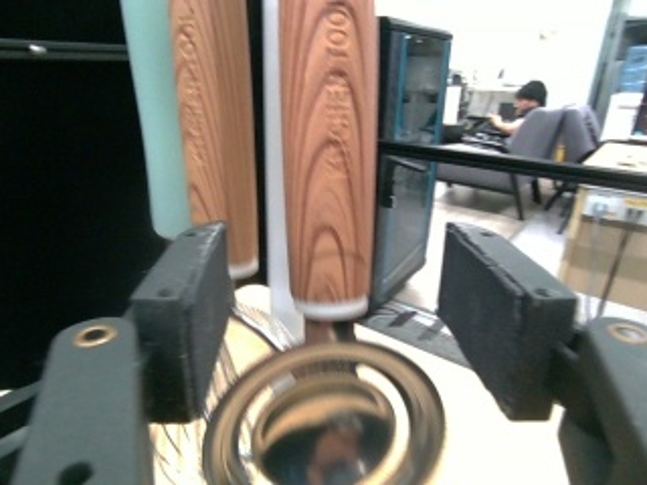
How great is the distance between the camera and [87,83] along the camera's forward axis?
40.94 inches

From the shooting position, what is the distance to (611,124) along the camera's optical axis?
13.434 ft

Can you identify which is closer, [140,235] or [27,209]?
[27,209]

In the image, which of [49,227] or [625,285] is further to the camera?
[625,285]

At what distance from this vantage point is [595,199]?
134.7 cm

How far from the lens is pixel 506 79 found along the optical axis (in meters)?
4.52

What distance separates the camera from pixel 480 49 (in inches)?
179.15

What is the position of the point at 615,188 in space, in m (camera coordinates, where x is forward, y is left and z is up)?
(0.983, -0.644, 0.118)

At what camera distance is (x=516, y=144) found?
3031 mm

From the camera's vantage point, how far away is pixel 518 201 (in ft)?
9.94

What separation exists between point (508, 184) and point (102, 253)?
262.4 centimetres

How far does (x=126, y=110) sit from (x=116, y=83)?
6.9 cm

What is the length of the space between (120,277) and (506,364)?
4.382 feet

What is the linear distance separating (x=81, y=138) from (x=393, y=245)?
130.7cm

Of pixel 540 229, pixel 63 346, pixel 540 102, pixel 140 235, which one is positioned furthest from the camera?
pixel 540 102

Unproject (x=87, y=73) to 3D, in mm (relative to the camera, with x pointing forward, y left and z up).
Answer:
(1033, 566, 406)

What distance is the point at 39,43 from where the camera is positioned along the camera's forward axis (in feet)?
3.03
